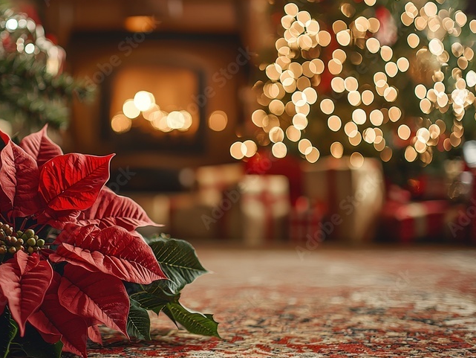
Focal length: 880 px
The distance from the camera to the poinsettia plant at (x=14, y=254) is 0.84 m.
distance from the poinsettia plant at (x=14, y=254) to pixel (x=367, y=205) is roughly 1.76 m
The depth at the gift box at (x=347, y=196) is 2.42 m.
Measured in 3D, the distance from the red wrapped gift box at (x=414, y=220) to the gift box at (x=347, y=196) is 0.20 m.
Of the two, the red wrapped gift box at (x=414, y=220) and pixel (x=63, y=234), the one nearest the camera is pixel (x=63, y=234).
The estimated distance from pixel (x=61, y=175) to pixel (x=434, y=66) is 2.12 m.
